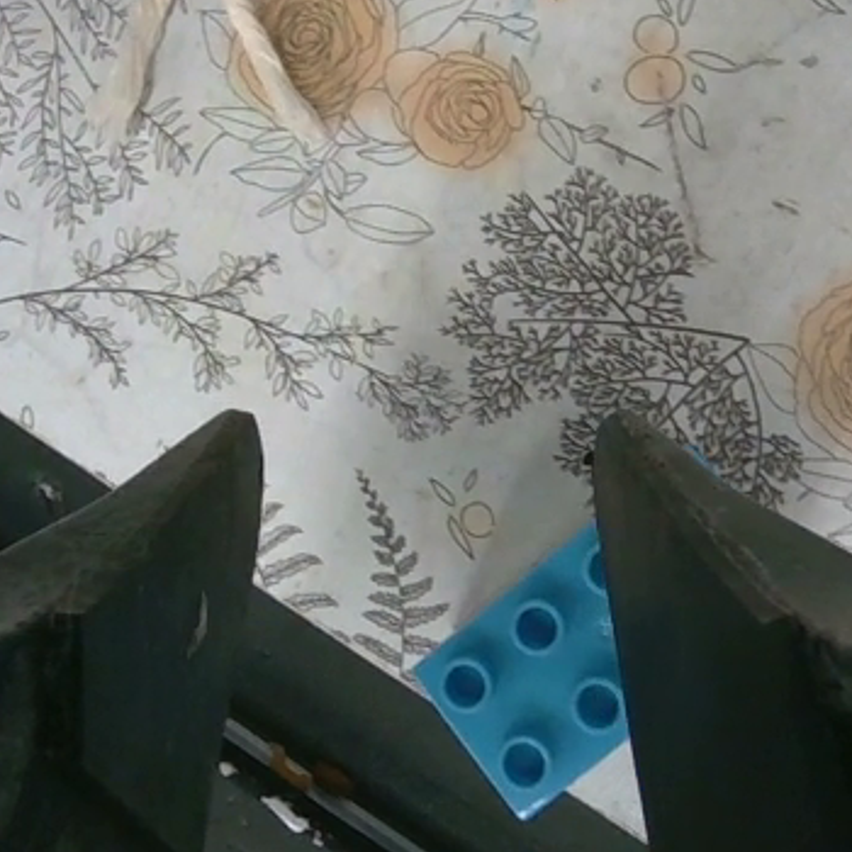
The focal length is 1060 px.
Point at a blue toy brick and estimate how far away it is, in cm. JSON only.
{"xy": [517, 677], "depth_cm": 18.0}
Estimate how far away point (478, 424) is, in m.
0.23
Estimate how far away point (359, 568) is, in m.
0.23
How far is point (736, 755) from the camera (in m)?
0.08
